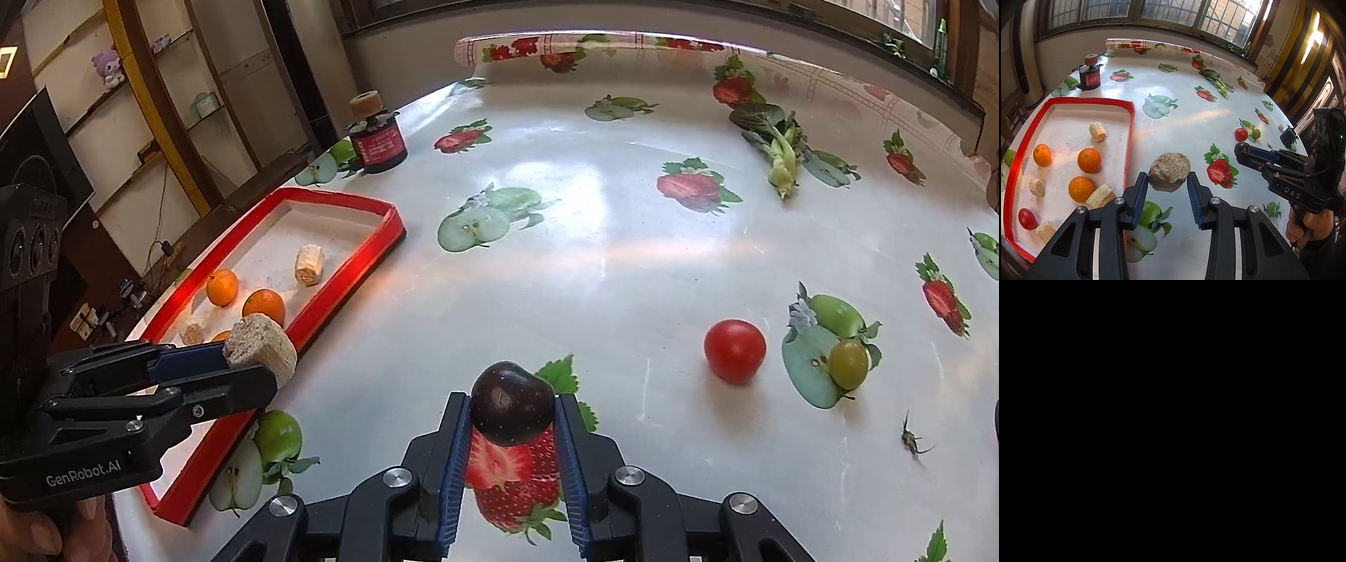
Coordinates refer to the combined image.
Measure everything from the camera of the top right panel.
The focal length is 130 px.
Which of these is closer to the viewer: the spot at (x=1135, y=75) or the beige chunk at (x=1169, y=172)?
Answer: The beige chunk at (x=1169, y=172)
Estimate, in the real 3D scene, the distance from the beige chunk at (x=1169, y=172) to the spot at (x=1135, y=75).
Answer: 363 mm
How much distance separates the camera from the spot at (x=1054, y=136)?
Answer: 181 mm
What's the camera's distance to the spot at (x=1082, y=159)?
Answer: 148 mm
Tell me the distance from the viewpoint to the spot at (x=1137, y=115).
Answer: 263 mm
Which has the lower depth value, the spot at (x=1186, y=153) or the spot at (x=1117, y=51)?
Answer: The spot at (x=1186, y=153)
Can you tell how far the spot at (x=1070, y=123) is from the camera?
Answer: 206 mm
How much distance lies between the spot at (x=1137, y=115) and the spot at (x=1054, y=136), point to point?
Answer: 176 mm
